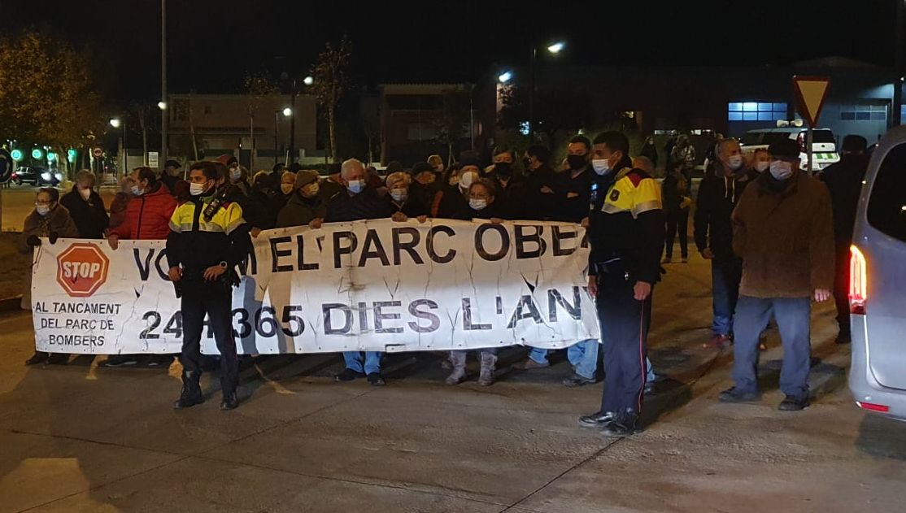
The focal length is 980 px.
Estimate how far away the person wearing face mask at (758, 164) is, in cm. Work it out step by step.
Edges: (756, 149), (752, 180)
Actual size ≈ 29.2 cm
Apparent size = √((756 - 752)² + (180 - 149)²) = 31 px
Distance from the camera = focal length · actual size / apparent size = 980 · 29.2 / 31 = 923.1 cm
